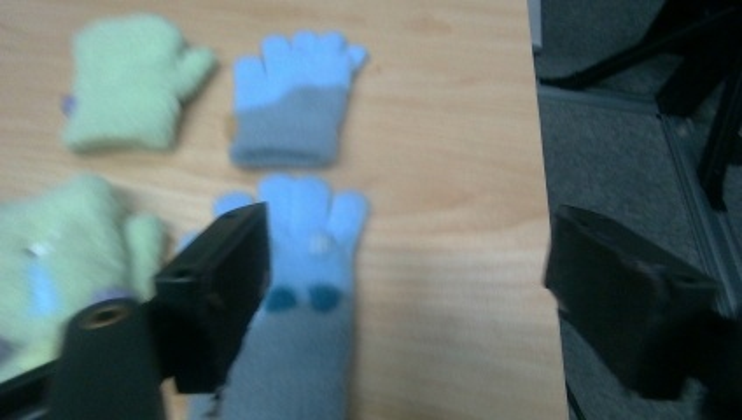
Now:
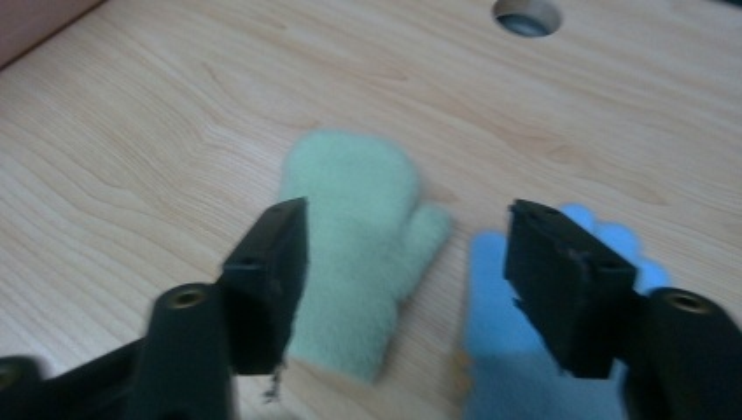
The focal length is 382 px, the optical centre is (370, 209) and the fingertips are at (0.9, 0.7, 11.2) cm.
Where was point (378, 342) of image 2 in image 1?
[167, 119]
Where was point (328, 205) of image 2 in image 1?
[111, 58]
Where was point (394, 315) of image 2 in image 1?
[177, 107]
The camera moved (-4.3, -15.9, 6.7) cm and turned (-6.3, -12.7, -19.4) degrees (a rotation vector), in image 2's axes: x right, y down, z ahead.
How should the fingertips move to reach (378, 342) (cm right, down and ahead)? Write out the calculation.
Match in image 1: (167, 119)
Lens distortion: small
Without the rotation = (167, 119) rotated by (6.3, 12.7, 19.4) degrees = (304, 36)
Parallax in y = 36 - 342 = -306 px
Pixels from centre = 36 - 209 = -173 px
Depth = (focal length * move down - pixels from centre * move ahead) / parallax = (382 * (-15.9) - (-173) * 6.7) / (-306) = (-6073.8 - (-1159.1)) / (-306) = -4914.7 / (-306) = 16.1 cm
Right of the camera = (x - centre x) * depth / focal length = (378 - 370) * 16.1 / 382 = 0.3 cm
Down from the camera = (y - centre y) * depth / focal length = (342 - 209) * 16.1 / 382 = 5.6 cm
From the fingertips = (right, down, depth) - fingertips = (0.3, 5.6, 16.1) - (0.9, 0.7, 11.2) = (-0.6, 4.9, 4.9) cm
Would closing now pinch that exact spot? no
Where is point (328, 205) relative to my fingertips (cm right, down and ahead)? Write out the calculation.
Match in image 1: (111, 58)
Lens distortion: small
Without the rotation = (111, 58) rotated by (6.3, 12.7, 19.4) degrees = (273, -36)
Parallax in y = -36 - 205 = -241 px
Pixels from centre = -36 - 209 = -245 px
Depth = (focal length * move down - pixels from centre * move ahead) / parallax = (382 * (-15.9) - (-245) * 6.7) / (-241) = (-6073.8 - (-1641.5)) / (-241) = -4432.3 / (-241) = 18.4 cm
Right of the camera = (x - centre x) * depth / focal length = (328 - 370) * 18.4 / 382 = -2.0 cm
Down from the camera = (y - centre y) * depth / focal length = (205 - 209) * 18.4 / 382 = -0.2 cm
From the fingertips = (right, down, depth) - fingertips = (-2.0, -0.2, 18.4) - (0.9, 0.7, 11.2) = (-2.9, -0.9, 7.2) cm
Would closing now pinch that exact spot? no
